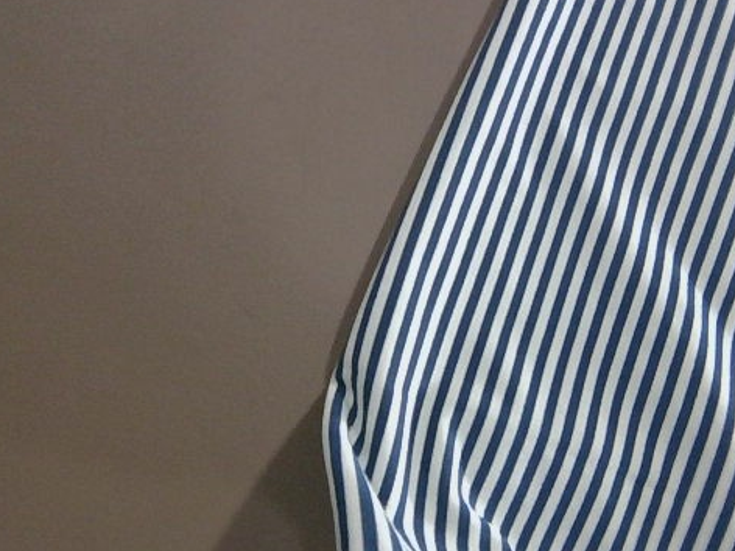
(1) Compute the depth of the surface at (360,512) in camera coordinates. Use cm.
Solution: Approx. 18.0 cm.
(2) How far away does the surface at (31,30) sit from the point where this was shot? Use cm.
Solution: Approx. 22.1 cm.
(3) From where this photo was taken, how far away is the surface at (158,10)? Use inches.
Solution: Approx. 8.9 in.
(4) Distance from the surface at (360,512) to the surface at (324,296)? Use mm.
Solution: Approx. 66 mm.
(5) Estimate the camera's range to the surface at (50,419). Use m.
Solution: Approx. 0.209 m.
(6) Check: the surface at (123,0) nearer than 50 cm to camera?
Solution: Yep.
